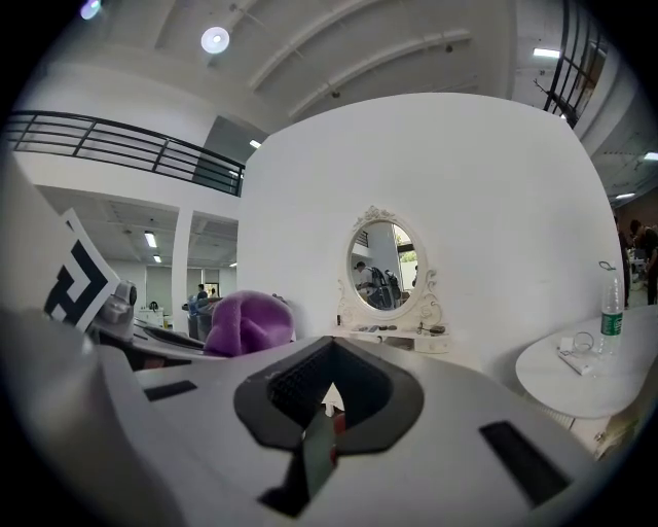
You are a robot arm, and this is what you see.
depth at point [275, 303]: 15.6 centimetres
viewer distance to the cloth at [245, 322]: 13.6 centimetres
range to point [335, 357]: 9.7 centimetres
